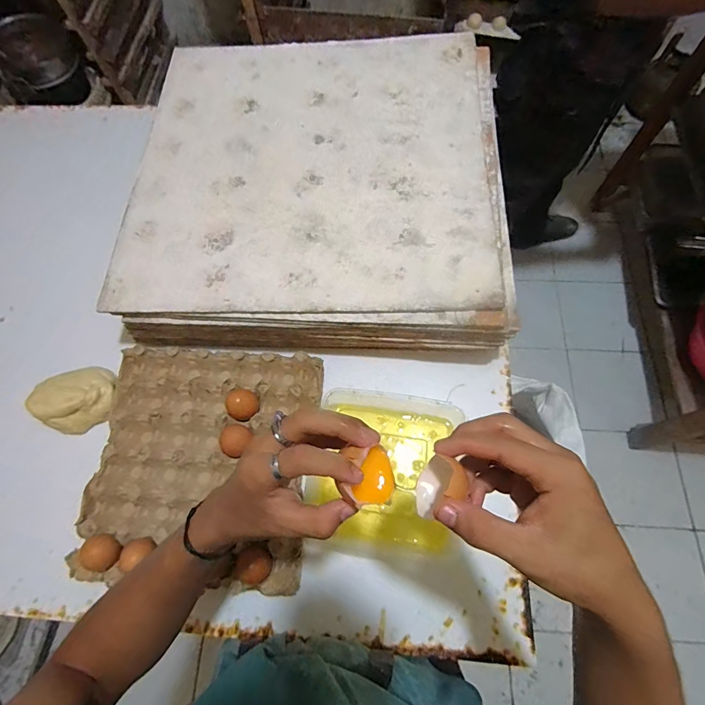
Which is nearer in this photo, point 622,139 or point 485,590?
point 485,590

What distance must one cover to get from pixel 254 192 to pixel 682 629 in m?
1.583

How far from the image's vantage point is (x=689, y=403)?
1.111 meters

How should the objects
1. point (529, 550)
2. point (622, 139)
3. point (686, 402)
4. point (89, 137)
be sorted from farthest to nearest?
point (622, 139) > point (686, 402) > point (89, 137) > point (529, 550)

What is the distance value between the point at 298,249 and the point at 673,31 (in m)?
2.163

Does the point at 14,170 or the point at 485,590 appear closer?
the point at 485,590

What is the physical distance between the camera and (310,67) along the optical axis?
2.326 feet

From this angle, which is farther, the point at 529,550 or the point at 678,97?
the point at 678,97

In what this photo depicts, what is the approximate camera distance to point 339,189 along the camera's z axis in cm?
62.3

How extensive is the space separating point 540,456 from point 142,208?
25.89 inches

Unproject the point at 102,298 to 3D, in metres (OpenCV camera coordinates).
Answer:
(-0.370, -0.080, 0.574)

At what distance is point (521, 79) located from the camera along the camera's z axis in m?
0.843

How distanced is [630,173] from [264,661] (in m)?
1.792

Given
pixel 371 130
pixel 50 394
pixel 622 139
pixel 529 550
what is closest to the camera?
pixel 529 550

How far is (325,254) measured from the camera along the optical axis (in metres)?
0.576

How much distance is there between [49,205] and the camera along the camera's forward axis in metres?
1.163

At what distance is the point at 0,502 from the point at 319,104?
5.217 feet

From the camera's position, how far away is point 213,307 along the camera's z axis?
1.811 ft

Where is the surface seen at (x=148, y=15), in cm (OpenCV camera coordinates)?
(-90.2, -149.0, 171.9)

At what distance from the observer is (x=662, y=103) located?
127.2cm

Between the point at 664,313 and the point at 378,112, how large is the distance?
3.730 feet

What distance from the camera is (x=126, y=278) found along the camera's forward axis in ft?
1.898

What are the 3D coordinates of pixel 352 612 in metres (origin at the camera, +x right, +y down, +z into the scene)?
(0.000, 0.335, 0.501)
